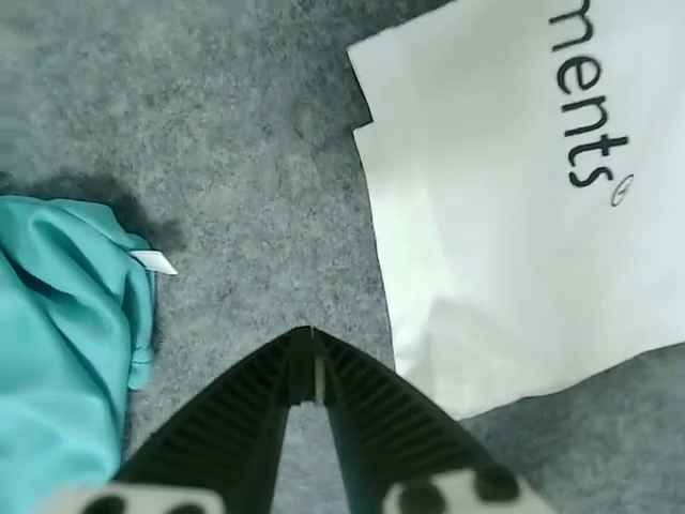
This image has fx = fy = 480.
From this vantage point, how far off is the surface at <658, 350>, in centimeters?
21.0 cm
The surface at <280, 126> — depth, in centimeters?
17.6 cm
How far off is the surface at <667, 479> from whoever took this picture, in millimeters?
233 mm
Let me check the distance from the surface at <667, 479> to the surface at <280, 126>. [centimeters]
24.5 cm
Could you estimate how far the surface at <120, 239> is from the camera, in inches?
6.7 in
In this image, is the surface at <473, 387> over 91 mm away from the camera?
yes
